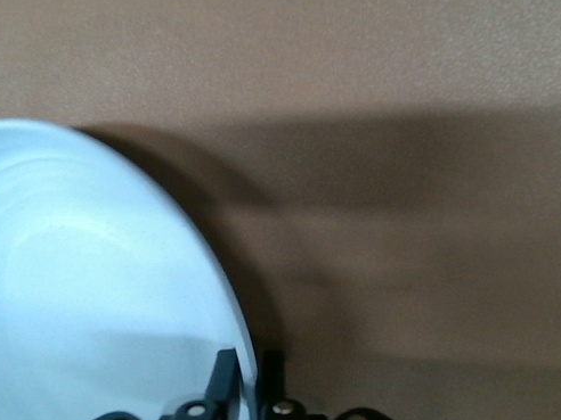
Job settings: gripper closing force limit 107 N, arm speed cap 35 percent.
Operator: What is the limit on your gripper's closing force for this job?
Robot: 107 N
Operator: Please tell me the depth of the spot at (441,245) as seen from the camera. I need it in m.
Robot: 0.134 meters
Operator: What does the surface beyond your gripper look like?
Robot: A plain brown surface
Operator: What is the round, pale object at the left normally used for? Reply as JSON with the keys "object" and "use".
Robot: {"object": "plate", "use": "holding or serving food"}
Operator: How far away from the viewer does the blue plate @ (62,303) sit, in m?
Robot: 0.190 meters
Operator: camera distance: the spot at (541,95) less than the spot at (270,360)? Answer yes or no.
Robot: yes
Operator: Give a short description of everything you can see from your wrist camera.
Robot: A pale, bluish-white round dish is partly in view on the left, against a plain brown surface. Black gripper fingers are at the bottom, at the dish's rim. Soft dark shadows fall across the surface to the right.
